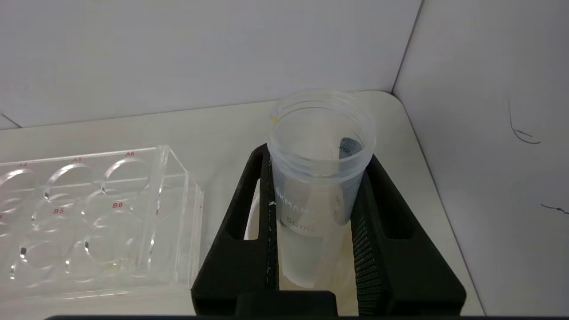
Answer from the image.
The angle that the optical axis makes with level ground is 58 degrees.
